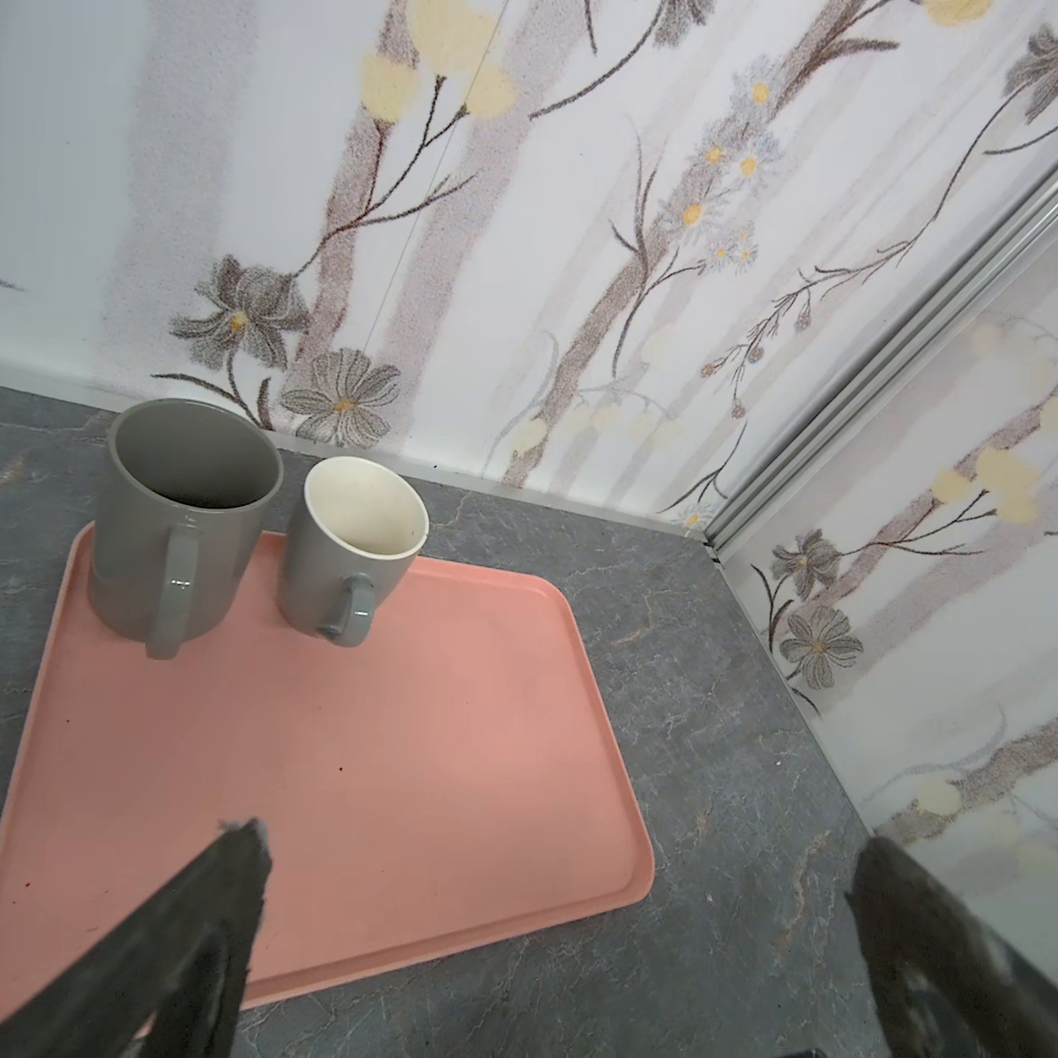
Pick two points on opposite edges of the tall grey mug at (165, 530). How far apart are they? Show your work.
Real size ≈ 13.2 cm
Opposite edges: (124, 635), (214, 406)
Size in pixels = sqrt((214 - 124)^2 + (635 - 406)^2) = 246 px
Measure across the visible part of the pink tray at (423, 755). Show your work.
Real size ≈ 38.0 cm
Opposite edges: (11, 784), (605, 717)
Size in pixels = sqrt((605 - 11)^2 + (784 - 717)^2) = 598 px
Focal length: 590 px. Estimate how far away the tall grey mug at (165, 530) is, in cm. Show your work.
Distance = focal length * real size / size in pixels = 590 * 13.2 / 246 = 31.7 cm
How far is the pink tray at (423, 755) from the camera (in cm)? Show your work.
Distance = focal length * real size / size in pixels = 590 * 38.0 / 598 = 37.5 cm
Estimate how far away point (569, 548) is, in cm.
66.3
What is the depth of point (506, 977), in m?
0.34
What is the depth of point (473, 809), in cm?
39.6
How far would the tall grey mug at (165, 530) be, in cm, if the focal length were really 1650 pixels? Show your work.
Distance = focal length * real size / size in pixels = 1650 * 13.2 / 246 = 88.5 cm
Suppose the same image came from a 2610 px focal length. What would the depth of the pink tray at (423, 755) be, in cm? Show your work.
Distance = focal length * real size / size in pixels = 2610 * 38.0 / 598 = 165.9 cm
